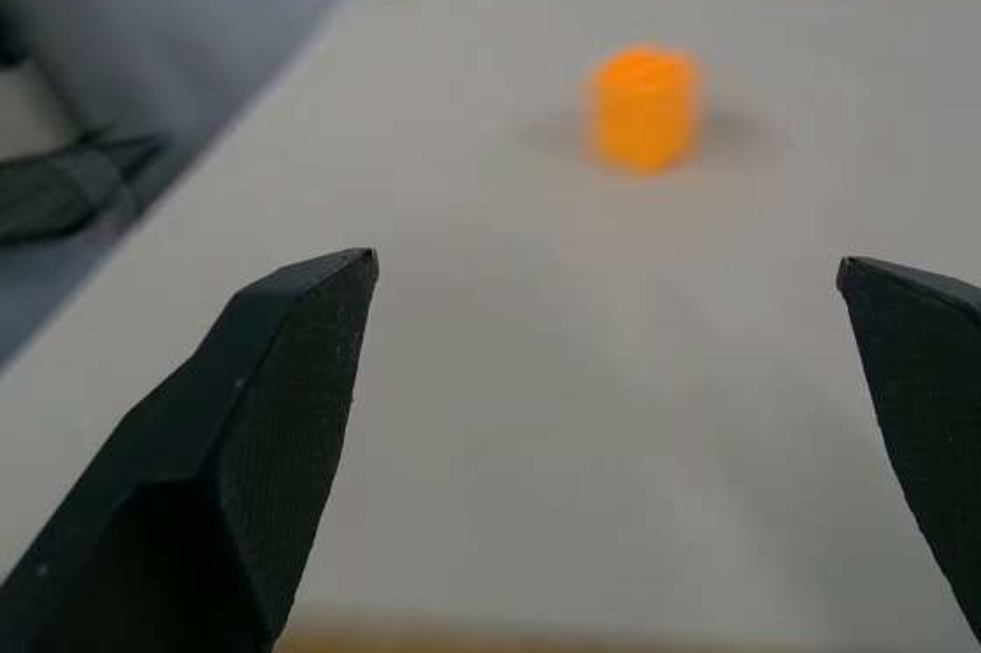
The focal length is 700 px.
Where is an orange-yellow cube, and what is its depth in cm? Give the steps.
Position in the image: (643, 106)
Opposite edges: (641, 44), (641, 172)
Apparent size = 172 - 44 = 128 px
Real size ≈ 5.5 cm
Depth = focal length · real size / apparent size = 700 · 5.5 / 128 = 30.1 cm
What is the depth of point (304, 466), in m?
0.075
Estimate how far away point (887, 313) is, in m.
0.091
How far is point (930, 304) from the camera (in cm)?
8.0
